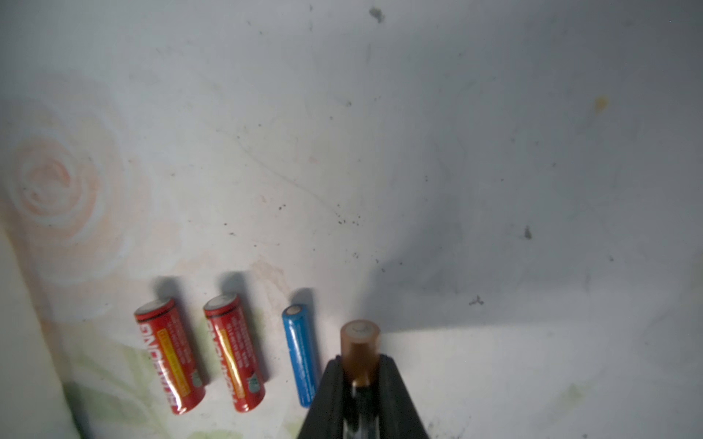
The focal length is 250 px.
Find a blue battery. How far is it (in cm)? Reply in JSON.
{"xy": [296, 317], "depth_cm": 10.1}
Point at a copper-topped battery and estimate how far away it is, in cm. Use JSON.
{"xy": [360, 333], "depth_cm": 8.9}
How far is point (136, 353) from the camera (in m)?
0.120
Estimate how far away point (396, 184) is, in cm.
9.5
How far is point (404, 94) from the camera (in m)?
0.087
